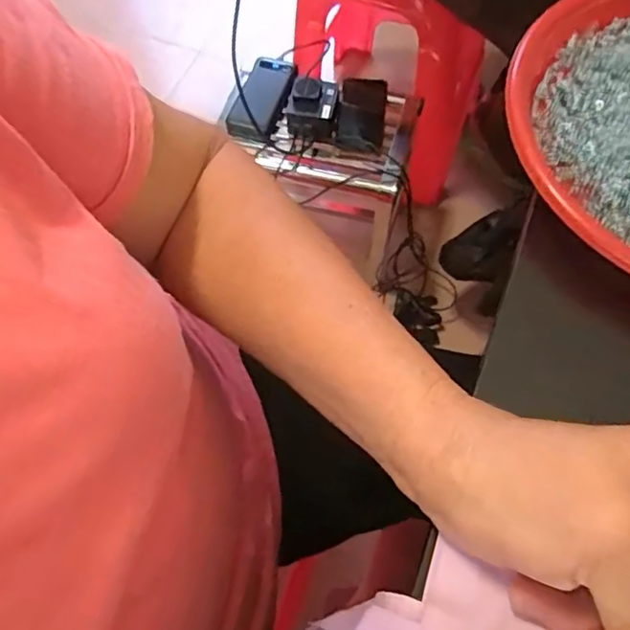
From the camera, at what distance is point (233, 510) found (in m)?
0.343

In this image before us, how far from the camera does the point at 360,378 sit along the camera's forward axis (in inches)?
9.27

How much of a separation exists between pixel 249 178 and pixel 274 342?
101mm

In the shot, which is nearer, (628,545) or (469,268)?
(628,545)

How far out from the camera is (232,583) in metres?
0.345

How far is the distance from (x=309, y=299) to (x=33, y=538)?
0.143 meters

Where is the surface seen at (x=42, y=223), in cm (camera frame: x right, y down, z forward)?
(-10.2, -3.4, 21.2)

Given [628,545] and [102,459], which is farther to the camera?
[102,459]

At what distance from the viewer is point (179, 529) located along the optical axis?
0.282m

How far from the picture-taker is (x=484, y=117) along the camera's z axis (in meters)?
1.190

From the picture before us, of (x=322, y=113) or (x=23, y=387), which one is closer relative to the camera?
(x=23, y=387)

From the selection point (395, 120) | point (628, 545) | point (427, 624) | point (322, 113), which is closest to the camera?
point (628, 545)

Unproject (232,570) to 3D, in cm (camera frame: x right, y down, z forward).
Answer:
(-5.0, 15.5, 34.5)

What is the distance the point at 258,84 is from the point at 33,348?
0.866 metres

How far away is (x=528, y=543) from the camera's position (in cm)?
18.1

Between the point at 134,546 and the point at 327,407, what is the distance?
0.102 metres

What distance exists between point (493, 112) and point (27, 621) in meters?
1.205

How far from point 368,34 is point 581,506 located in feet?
4.903

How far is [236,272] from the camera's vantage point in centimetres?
28.8

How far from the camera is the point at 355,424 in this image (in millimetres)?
245

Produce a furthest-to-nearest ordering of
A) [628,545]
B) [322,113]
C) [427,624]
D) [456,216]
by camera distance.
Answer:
1. [456,216]
2. [322,113]
3. [427,624]
4. [628,545]

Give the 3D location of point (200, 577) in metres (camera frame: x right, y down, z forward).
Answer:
(-0.063, 0.144, 0.310)

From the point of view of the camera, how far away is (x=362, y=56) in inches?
58.62
